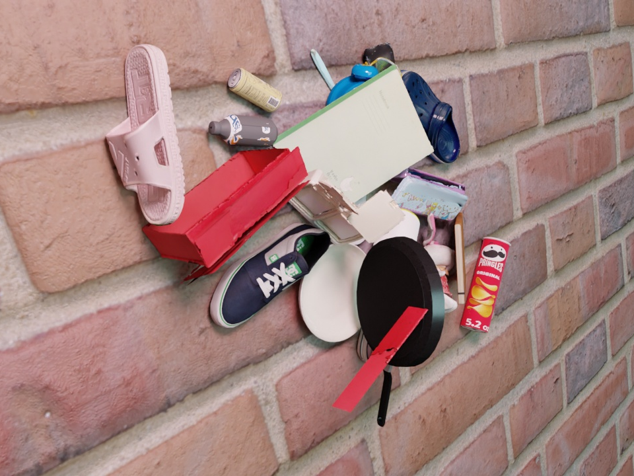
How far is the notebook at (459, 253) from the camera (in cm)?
130.2
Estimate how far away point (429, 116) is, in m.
1.190
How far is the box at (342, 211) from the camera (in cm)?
98.2
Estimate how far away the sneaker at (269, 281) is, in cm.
98.0
